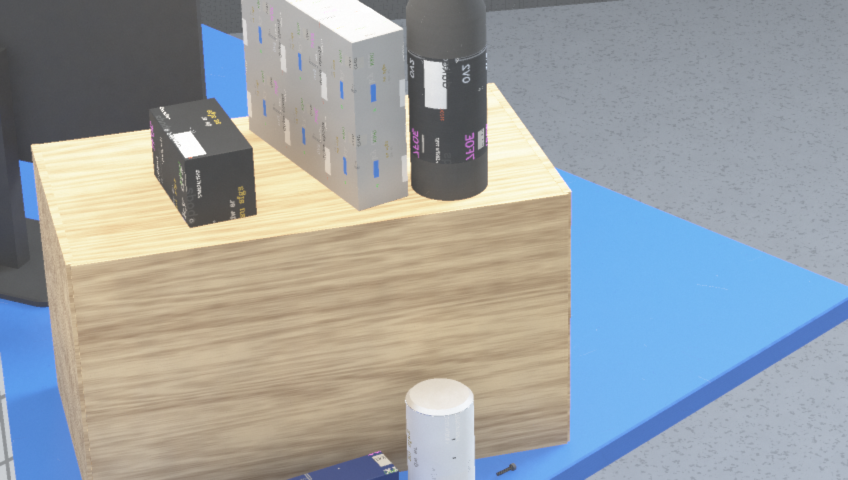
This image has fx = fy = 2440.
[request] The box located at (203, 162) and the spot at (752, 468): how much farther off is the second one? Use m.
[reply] 1.57m
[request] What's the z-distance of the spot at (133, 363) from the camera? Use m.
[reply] 2.33m
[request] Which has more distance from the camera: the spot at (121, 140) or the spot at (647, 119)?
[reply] the spot at (647, 119)
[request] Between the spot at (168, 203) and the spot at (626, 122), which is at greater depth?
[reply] the spot at (626, 122)
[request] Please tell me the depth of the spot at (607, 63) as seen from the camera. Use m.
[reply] 5.26m
